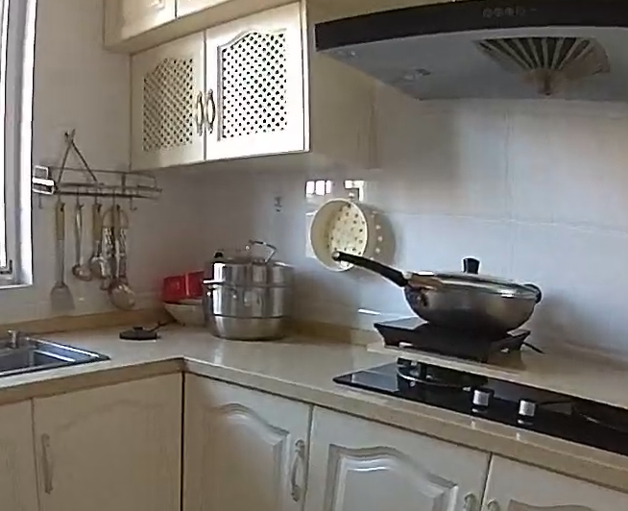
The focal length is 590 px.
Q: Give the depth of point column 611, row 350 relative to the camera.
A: 1.37 m
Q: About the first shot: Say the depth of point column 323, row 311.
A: 1.90 m
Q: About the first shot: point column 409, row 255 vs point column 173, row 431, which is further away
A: point column 409, row 255
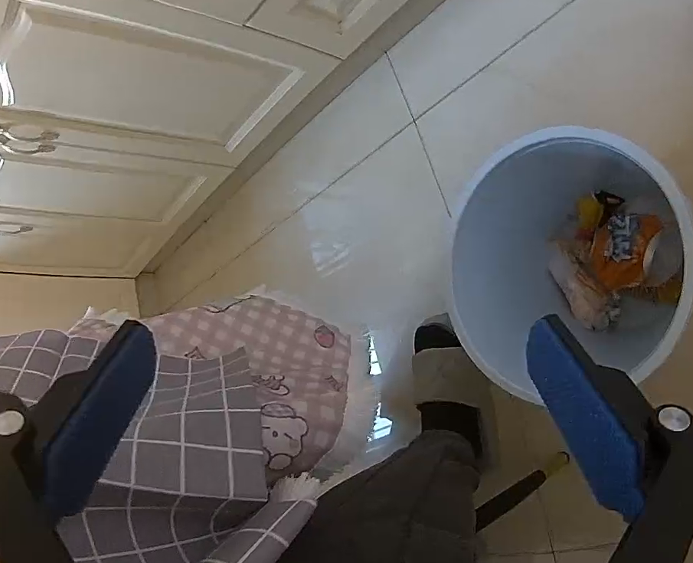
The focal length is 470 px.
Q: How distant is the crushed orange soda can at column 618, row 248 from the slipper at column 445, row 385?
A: 0.33 m
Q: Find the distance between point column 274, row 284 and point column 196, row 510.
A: 0.84 m
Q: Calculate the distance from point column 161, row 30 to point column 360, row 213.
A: 0.50 m
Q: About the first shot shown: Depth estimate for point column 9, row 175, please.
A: 1.75 m
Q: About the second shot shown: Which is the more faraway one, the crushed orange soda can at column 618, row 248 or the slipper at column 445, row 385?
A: the slipper
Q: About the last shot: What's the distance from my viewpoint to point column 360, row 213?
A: 0.92 m
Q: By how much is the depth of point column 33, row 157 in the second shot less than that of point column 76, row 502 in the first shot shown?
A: 0.38 m
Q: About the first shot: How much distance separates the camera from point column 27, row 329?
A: 1.67 m
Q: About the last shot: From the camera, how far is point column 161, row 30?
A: 0.61 m
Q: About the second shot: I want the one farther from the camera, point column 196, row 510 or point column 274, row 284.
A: point column 274, row 284
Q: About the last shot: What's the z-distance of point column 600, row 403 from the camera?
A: 0.08 m
